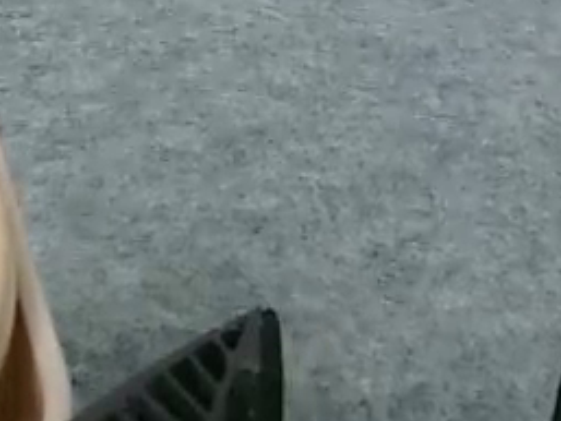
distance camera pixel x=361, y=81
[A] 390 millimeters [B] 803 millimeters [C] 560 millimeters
A
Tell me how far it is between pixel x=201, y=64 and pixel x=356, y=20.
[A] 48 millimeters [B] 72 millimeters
B
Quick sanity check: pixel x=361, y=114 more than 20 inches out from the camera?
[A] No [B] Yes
A
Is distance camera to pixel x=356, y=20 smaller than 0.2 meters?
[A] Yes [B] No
B
